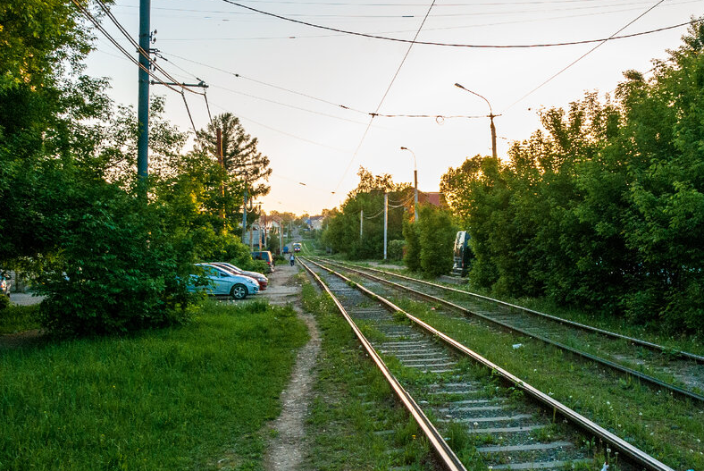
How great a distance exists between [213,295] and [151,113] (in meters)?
11.7

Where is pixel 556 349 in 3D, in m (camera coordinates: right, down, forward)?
(3.73, 2.07, 11.04)

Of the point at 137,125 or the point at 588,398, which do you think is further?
the point at 137,125

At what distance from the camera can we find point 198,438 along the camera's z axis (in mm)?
7031

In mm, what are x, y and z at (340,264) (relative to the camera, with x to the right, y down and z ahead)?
(-990, 3002, 63794)

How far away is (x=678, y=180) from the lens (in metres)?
11.4

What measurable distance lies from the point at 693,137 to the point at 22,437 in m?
11.8

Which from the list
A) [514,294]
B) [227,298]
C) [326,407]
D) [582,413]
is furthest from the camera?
[227,298]

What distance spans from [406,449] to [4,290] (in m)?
24.5

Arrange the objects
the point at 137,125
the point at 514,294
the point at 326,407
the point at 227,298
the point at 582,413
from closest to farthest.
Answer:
the point at 582,413, the point at 326,407, the point at 137,125, the point at 514,294, the point at 227,298

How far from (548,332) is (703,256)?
360 cm

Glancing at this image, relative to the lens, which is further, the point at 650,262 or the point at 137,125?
the point at 137,125

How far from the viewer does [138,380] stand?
29.8ft

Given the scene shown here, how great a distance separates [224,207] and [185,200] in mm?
1937

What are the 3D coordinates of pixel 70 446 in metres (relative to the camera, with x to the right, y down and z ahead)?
(-2.78, 2.11, 6.58)

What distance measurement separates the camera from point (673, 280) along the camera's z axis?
13184 millimetres

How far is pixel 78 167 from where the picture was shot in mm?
15555

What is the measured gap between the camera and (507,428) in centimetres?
665

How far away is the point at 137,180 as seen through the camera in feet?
48.8

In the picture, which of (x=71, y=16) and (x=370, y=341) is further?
(x=71, y=16)

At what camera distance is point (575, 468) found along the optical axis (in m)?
5.37

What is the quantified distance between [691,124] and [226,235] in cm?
1105

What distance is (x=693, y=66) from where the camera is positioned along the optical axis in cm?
1300
